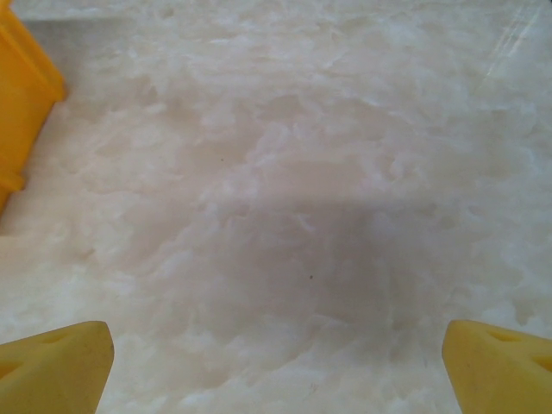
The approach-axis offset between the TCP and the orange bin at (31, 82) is 0.21 m.
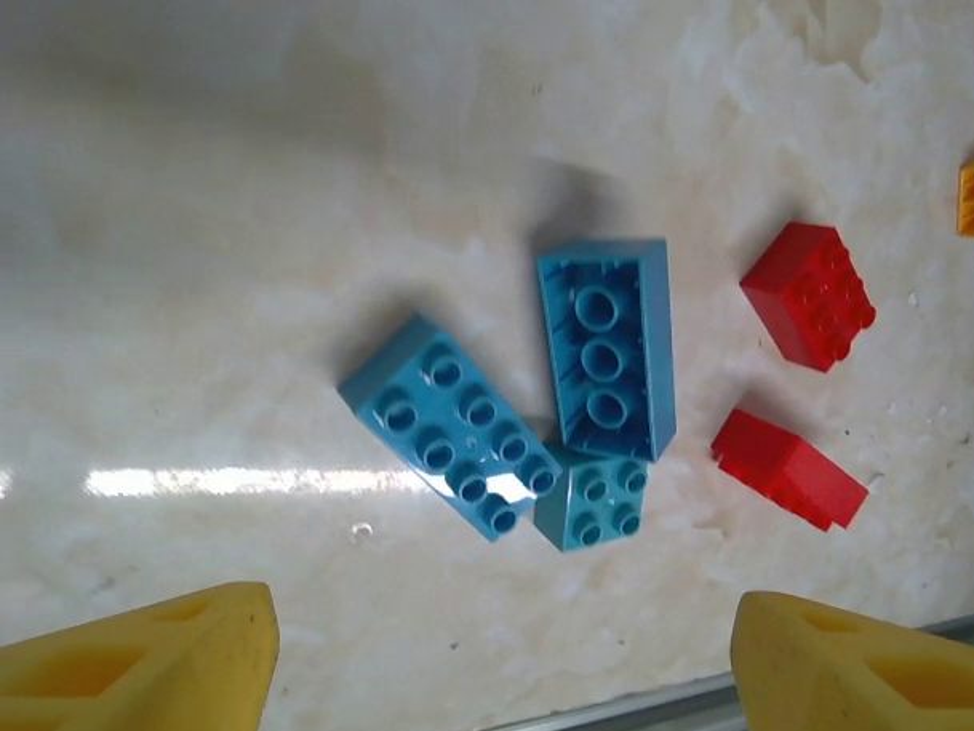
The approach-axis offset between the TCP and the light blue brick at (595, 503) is 0.09 m.
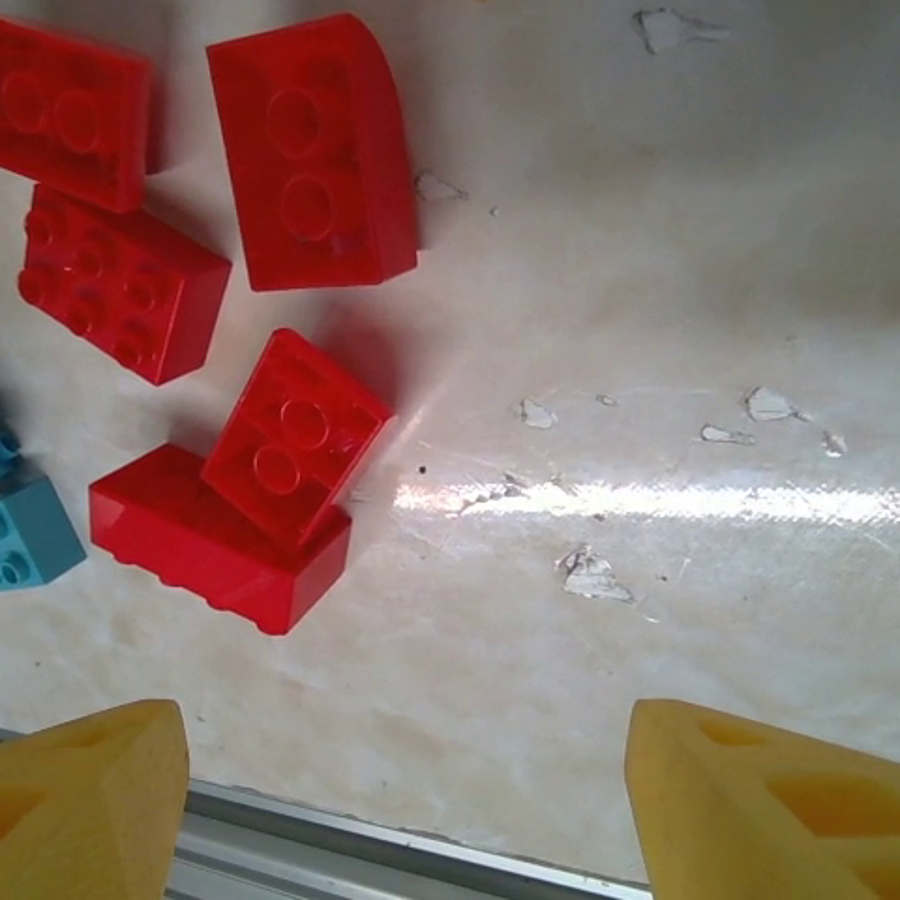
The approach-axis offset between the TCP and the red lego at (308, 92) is 0.09 m.
